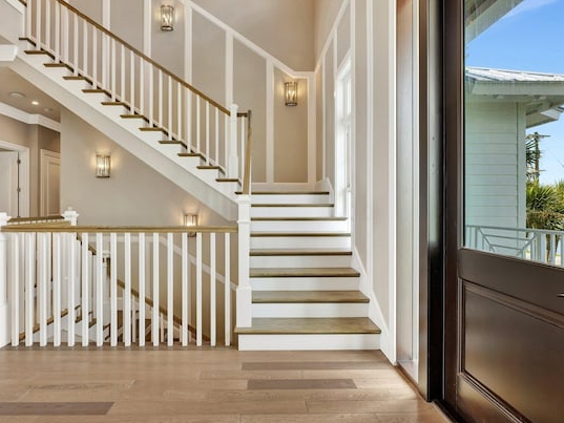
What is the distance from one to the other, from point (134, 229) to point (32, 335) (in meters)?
1.16

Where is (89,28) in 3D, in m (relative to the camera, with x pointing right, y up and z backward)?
(-2.87, 2.73, -5.66)

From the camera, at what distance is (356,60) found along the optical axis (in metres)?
3.67

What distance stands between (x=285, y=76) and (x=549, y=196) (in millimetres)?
5367

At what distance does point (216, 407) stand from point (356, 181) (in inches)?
94.3

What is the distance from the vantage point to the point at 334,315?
10.7ft

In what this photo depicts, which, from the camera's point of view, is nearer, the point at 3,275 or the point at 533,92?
the point at 533,92

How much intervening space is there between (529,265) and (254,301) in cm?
208

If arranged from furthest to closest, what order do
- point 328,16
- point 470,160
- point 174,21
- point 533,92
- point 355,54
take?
point 174,21 → point 328,16 → point 355,54 → point 470,160 → point 533,92

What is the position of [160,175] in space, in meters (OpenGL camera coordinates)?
(-1.95, 0.57, -6.11)

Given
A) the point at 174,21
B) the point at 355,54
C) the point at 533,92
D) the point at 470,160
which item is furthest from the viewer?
the point at 174,21

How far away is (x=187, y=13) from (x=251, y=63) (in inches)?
51.1

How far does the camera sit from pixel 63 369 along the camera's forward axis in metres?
2.47

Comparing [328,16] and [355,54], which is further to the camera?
[328,16]

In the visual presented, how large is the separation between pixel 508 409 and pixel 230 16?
642 centimetres

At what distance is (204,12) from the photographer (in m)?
6.21

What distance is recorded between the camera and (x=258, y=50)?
20.7 feet

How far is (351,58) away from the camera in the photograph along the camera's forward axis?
12.6 ft

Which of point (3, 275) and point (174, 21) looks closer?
point (3, 275)

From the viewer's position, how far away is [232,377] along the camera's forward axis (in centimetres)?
243

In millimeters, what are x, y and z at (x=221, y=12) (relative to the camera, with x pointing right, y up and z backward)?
(-1004, 3269, -6323)

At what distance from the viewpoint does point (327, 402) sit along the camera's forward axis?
85.0 inches

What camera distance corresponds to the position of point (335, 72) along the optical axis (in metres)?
4.70
